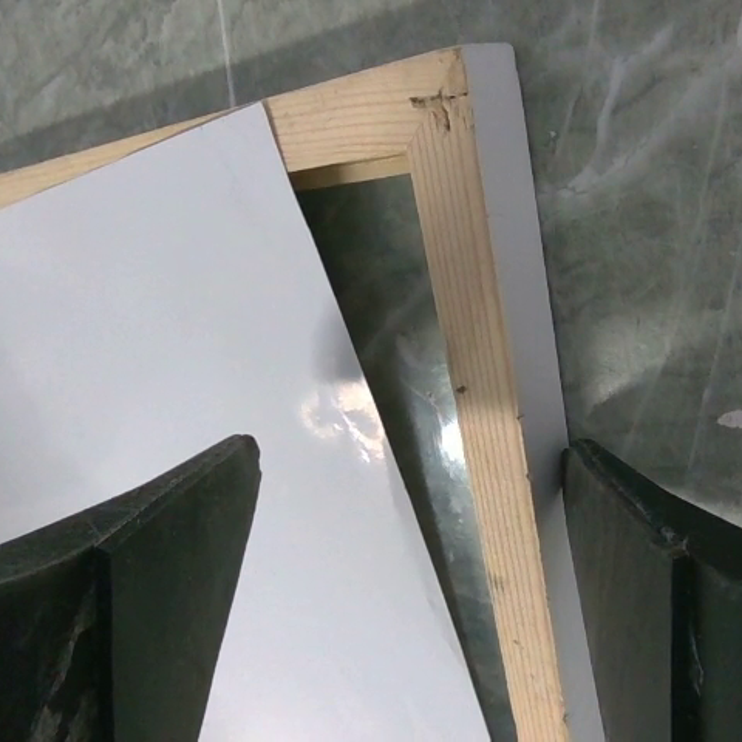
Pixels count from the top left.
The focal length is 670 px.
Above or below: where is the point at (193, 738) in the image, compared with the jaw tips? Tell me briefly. In the image, the point at (193, 738) is below the jaw tips.
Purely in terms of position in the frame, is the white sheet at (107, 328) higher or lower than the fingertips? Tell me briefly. In the frame, the white sheet at (107, 328) appears higher than the fingertips.
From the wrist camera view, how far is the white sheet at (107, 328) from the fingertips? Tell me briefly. approx 123 mm
